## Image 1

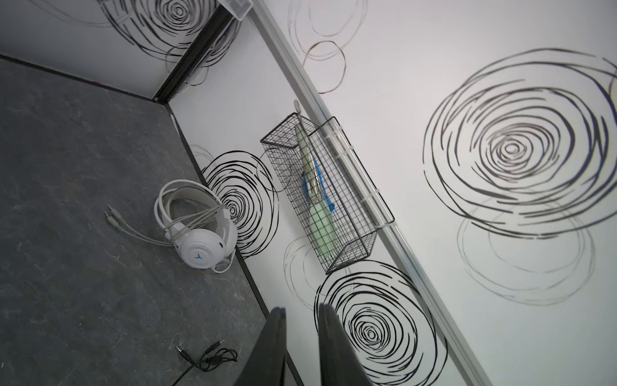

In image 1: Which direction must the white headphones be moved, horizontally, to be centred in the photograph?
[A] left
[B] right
[B] right
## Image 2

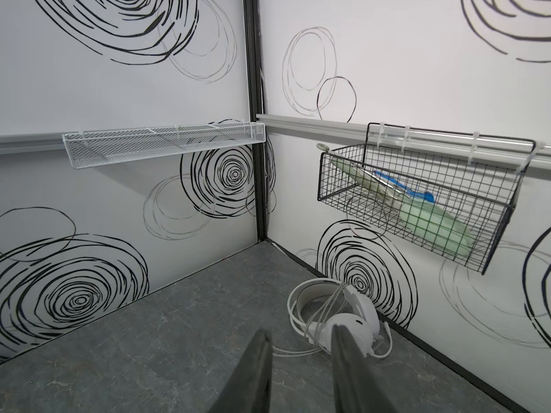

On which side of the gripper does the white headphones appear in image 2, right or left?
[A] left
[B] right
[B] right
